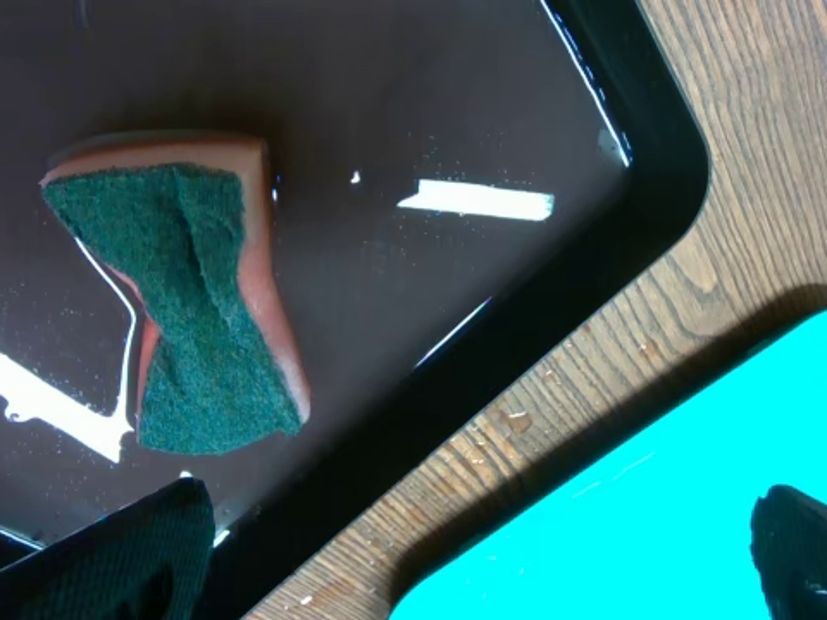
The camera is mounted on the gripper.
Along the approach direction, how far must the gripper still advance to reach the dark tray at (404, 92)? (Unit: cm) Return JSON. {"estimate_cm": 11.9}
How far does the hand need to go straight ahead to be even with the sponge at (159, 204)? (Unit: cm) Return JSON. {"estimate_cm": 6.8}
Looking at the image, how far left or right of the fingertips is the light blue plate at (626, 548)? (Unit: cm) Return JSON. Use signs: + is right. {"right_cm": 8.0}
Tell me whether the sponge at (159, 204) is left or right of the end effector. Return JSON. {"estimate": "left"}
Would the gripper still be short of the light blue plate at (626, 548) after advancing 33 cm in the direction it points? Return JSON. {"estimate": false}
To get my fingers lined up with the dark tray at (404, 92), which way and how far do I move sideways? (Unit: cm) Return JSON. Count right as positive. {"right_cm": -2.5}
